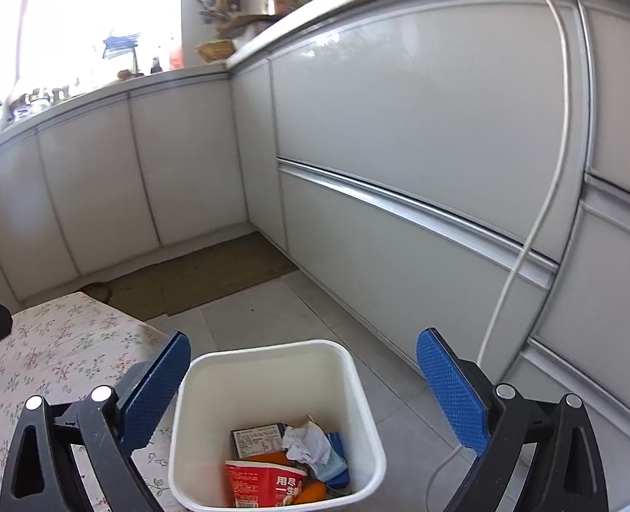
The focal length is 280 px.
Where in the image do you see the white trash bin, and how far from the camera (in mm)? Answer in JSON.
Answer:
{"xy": [227, 415], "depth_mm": 390}

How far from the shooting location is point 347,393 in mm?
333

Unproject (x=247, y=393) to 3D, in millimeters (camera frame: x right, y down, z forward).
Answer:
(-100, 207, 381)

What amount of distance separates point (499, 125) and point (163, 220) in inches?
44.33

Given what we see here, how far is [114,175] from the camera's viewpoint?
82.9 centimetres

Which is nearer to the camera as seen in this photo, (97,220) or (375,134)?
(375,134)

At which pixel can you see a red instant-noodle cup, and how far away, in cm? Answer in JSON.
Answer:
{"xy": [266, 483], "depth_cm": 29.7}

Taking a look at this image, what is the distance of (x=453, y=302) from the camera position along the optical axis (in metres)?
0.40

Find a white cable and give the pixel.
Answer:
(534, 228)

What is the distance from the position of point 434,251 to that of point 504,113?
22.8 centimetres

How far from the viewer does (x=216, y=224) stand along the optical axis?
115.8 centimetres

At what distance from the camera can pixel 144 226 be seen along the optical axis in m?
0.98

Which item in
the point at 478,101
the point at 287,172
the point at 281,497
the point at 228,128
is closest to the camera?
the point at 478,101

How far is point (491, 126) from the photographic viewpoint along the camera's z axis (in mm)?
256

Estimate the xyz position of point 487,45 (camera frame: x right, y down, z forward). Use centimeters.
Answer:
(20.2, -24.0, 20.9)

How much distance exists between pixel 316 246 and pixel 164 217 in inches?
26.55

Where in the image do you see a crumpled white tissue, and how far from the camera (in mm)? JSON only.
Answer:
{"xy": [304, 445], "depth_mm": 373}

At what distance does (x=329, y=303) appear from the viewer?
2.784ft

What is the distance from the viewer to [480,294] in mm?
344

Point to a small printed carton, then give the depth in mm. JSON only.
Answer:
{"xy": [257, 438], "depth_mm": 406}

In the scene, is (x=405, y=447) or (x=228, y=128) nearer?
(x=405, y=447)

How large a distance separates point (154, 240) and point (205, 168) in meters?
0.36
